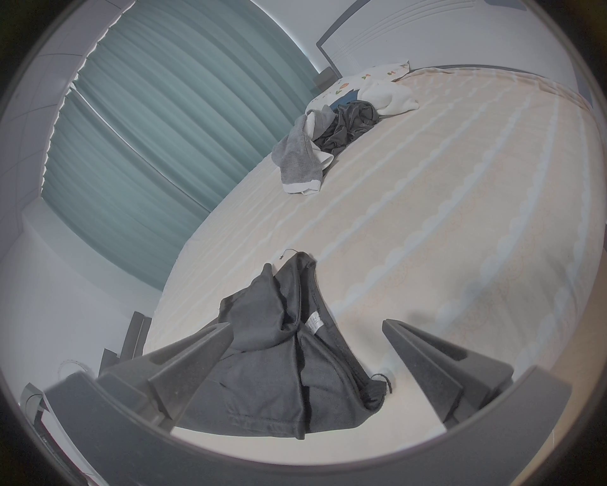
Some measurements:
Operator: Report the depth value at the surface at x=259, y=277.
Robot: 27.3 cm.
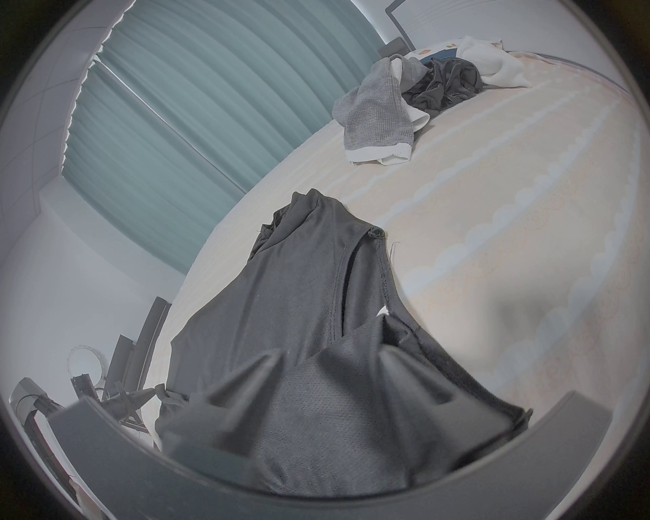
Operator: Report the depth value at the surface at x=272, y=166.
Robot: 132.2 cm.
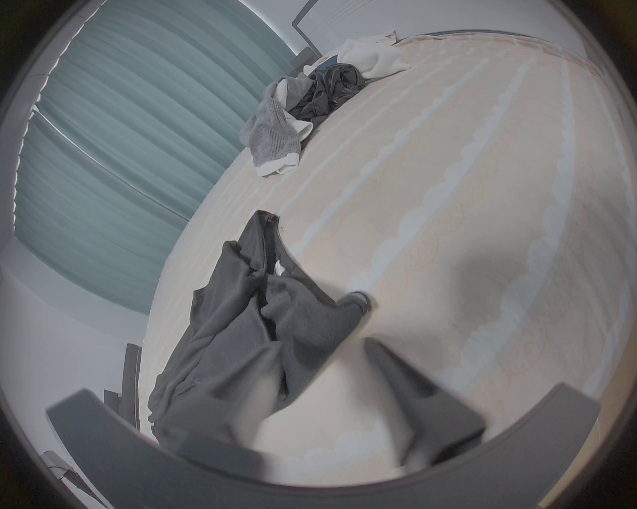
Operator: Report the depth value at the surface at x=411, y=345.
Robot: 7.6 cm.
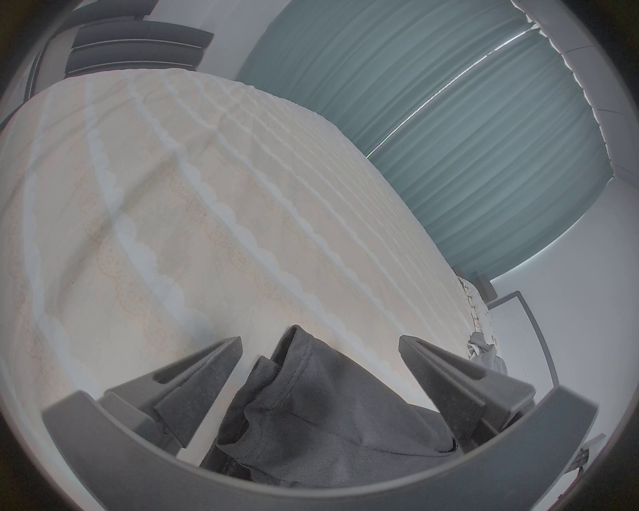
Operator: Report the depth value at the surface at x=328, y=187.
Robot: 31.8 cm.
